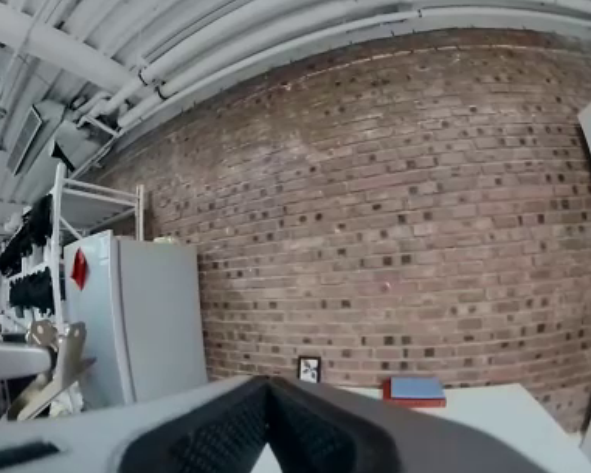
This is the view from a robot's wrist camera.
[request] Answer this for the image: the book near <416, 391> closer to the camera than pixel <445, 303>?
[reply] Yes
[request] In terms of depth, which comes first from the camera: pixel <191, 348> or the grey cabinet near <152, 320>?
[reply] grey cabinet near <152, 320>
[request] How far back from the lens is pixel <410, 345>, in millimeters? Leave out the unit.
[reply] 908
[request] In this picture, how far from the camera is pixel <320, 306>, in millimeters? Leave out the unit.
[reply] 1057
[request] How far from the camera would you say pixel <256, 245> is, in millimeters? Leave out the unit.
[reply] 1197
